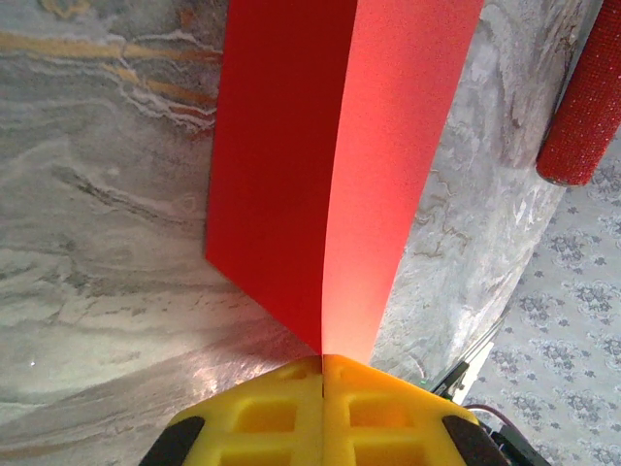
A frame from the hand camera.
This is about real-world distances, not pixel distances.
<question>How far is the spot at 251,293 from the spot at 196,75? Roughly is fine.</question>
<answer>5 cm</answer>
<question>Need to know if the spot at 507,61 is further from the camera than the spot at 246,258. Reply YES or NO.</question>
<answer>YES</answer>
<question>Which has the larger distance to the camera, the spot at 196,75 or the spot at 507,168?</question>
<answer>the spot at 507,168</answer>
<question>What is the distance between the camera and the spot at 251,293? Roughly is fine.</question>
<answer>9 cm</answer>
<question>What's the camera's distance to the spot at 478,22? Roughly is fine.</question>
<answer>14 cm</answer>
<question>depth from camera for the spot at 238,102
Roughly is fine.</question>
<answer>7 cm</answer>
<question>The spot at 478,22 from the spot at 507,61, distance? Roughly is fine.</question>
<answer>5 cm</answer>
